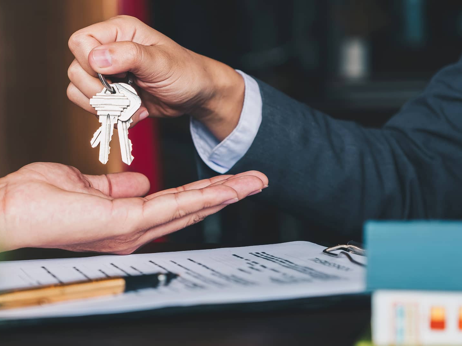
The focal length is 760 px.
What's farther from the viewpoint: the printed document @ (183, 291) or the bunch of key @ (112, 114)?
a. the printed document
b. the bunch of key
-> b. the bunch of key
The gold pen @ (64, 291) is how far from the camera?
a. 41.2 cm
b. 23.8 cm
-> a. 41.2 cm
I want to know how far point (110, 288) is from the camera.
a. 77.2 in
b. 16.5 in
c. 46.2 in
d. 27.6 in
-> b. 16.5 in
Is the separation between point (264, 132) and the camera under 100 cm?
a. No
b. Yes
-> b. Yes
